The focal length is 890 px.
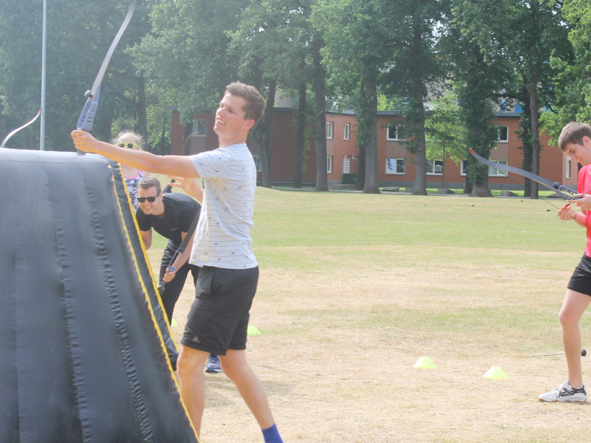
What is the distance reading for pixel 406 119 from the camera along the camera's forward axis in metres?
51.7

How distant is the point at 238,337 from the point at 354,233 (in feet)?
58.6

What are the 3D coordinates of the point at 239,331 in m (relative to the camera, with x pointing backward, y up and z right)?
(-4.73, -0.59, -0.30)

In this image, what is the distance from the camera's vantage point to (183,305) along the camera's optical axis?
10609 mm

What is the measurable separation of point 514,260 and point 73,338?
13.4 m

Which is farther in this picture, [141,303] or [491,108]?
[491,108]

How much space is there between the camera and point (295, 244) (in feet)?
63.0

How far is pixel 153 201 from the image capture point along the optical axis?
6729 millimetres

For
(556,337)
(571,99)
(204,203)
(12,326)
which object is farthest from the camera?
(571,99)

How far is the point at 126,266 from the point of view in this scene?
4.16 m

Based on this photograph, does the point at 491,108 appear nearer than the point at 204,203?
No

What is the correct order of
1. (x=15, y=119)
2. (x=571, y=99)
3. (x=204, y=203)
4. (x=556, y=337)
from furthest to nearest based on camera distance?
(x=15, y=119) > (x=571, y=99) > (x=556, y=337) > (x=204, y=203)

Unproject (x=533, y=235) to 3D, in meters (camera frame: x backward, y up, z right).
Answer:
(-22.43, -0.36, 6.04)

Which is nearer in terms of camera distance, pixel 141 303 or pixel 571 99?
pixel 141 303

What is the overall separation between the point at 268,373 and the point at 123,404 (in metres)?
3.41

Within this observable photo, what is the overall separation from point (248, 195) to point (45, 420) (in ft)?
5.06

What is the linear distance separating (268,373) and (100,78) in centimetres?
374

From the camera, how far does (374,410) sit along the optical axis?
6.18 m

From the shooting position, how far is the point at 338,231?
23.0 meters

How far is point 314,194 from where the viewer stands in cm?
5047

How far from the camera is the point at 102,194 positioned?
4195mm

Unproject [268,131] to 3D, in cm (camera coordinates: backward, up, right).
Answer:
(-6274, 638, -191)

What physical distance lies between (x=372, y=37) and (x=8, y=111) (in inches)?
1115
